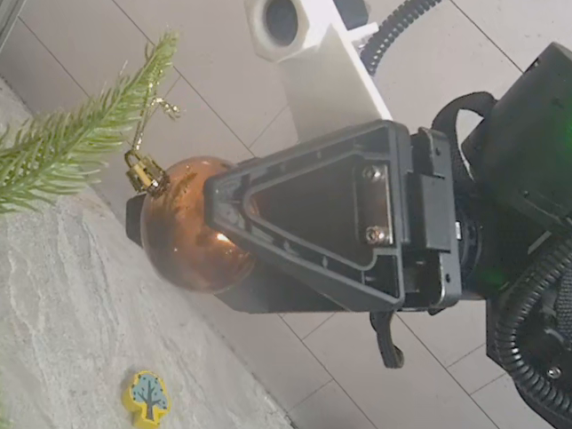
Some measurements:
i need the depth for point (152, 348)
65.0 cm
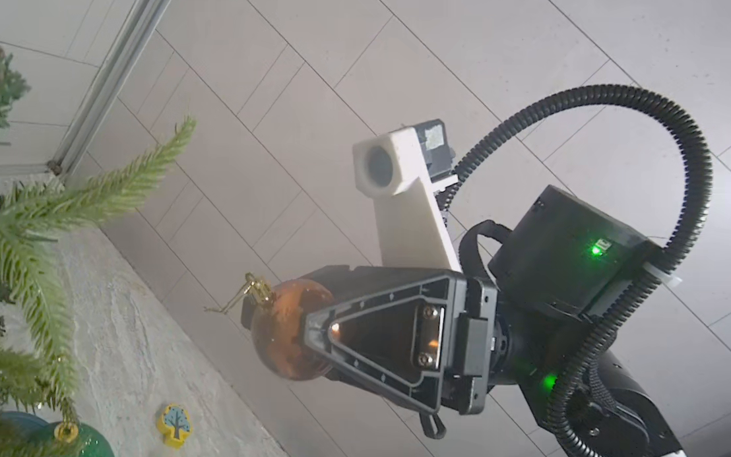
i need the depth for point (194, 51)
68.6 cm
